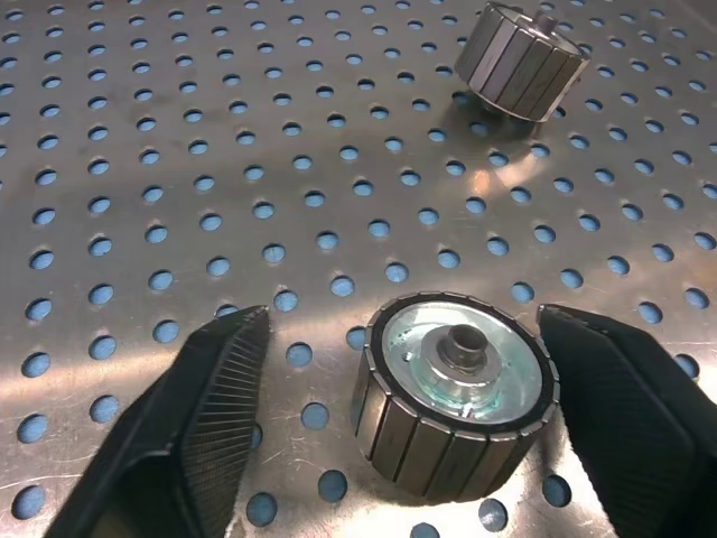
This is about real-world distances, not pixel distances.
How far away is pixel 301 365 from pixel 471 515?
0.052 metres

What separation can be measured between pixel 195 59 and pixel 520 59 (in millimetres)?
126

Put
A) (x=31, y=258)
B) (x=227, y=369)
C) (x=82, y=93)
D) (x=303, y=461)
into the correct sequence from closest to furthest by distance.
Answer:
1. (x=227, y=369)
2. (x=303, y=461)
3. (x=31, y=258)
4. (x=82, y=93)

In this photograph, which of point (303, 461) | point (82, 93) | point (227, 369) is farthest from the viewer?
point (82, 93)

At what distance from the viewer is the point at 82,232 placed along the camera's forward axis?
133mm

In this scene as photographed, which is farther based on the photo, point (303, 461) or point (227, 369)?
point (303, 461)

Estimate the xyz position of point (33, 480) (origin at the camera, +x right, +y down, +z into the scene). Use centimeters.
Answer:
(-7.1, 4.7, 9.6)

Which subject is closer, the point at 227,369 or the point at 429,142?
the point at 227,369

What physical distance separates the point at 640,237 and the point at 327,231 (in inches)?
3.98

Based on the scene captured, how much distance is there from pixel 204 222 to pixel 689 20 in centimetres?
24.8

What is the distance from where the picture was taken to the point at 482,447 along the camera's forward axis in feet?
0.263

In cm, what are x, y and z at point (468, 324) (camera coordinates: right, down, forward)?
(2.3, 1.1, 8.9)

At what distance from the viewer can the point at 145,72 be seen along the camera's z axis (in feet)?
0.577

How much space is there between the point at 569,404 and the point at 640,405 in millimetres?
24

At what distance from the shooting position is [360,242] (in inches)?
5.32

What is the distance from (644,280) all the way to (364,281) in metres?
0.086

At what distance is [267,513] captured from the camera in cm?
9.5

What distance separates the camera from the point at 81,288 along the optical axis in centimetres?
12.3

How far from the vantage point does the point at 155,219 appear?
137 mm

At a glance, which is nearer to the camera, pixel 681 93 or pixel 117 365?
pixel 117 365

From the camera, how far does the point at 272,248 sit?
133mm

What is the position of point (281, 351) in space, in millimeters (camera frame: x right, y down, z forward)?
(-19, 21, 115)

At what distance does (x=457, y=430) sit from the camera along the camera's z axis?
0.080 metres
